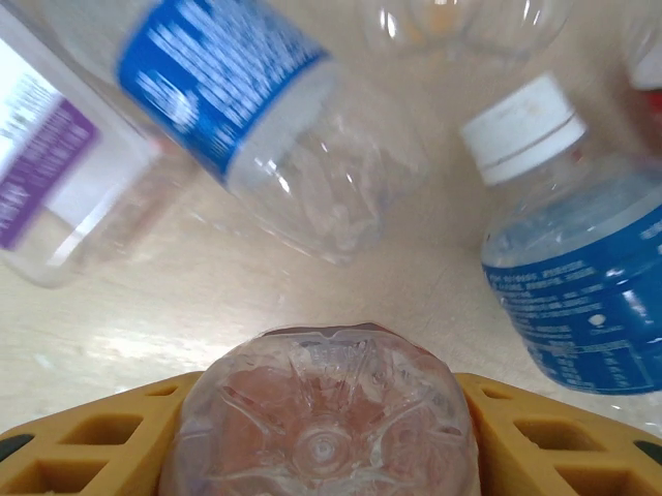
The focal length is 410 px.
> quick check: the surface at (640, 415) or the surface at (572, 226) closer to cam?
Looks like the surface at (572, 226).
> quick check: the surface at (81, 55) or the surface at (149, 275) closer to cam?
Looks like the surface at (81, 55).
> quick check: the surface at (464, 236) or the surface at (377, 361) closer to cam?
Looks like the surface at (377, 361).
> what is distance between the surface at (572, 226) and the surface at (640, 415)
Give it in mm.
About 118 mm, straight-line.
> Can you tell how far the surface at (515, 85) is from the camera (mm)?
Depth: 155 mm.
